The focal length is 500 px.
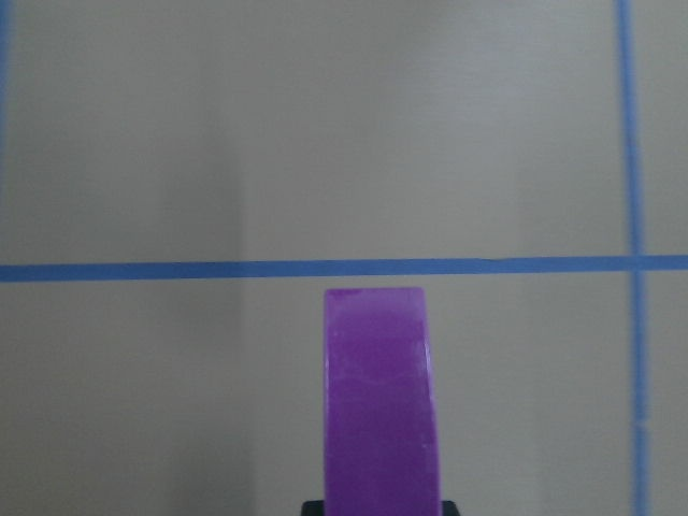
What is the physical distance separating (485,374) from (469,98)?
175mm

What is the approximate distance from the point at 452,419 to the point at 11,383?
0.258 metres

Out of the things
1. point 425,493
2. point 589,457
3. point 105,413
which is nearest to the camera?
point 425,493

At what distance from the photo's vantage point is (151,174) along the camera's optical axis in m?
0.299

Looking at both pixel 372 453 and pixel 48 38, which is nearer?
pixel 372 453

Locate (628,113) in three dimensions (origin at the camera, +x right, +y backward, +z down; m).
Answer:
(0.189, -0.332, -0.098)

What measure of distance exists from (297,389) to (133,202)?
0.148m

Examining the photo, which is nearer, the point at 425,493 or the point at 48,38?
the point at 425,493

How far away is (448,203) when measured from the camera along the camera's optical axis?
0.315 meters

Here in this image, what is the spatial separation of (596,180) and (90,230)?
12.46 inches

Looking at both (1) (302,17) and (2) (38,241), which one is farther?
(1) (302,17)

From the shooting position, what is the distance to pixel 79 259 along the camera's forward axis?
29.2 cm

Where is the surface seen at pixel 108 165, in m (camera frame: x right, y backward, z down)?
(-0.141, -0.297, -0.057)

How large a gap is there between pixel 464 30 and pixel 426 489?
289 millimetres

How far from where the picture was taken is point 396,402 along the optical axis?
0.143 meters

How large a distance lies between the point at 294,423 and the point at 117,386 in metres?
0.104

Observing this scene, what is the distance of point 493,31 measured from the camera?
1.070ft

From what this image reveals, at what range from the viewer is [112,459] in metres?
0.286

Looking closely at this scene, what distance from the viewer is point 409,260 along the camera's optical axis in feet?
1.017

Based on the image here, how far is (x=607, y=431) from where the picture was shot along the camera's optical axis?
1.026ft

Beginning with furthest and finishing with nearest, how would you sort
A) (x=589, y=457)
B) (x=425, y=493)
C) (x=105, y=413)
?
(x=589, y=457), (x=105, y=413), (x=425, y=493)

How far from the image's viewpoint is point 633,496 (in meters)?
0.312

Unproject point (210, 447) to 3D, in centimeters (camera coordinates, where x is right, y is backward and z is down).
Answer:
(-7.8, -29.2, 10.9)
